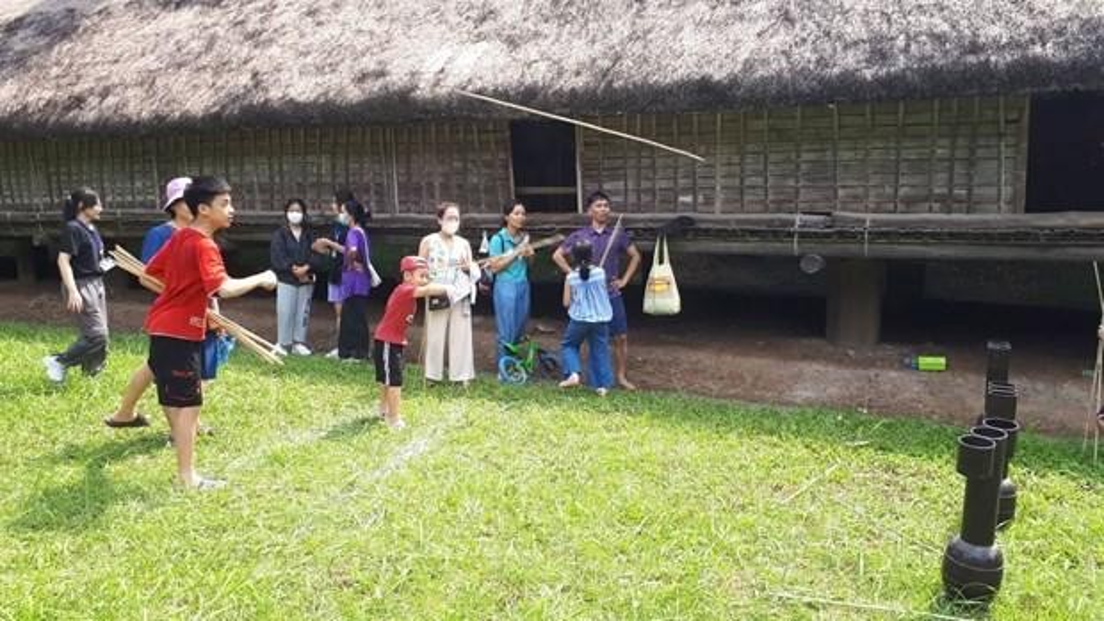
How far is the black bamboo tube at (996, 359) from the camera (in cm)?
525.0
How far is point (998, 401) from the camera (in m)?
4.820
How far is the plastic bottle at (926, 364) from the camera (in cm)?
776.2
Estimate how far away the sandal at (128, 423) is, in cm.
604.7
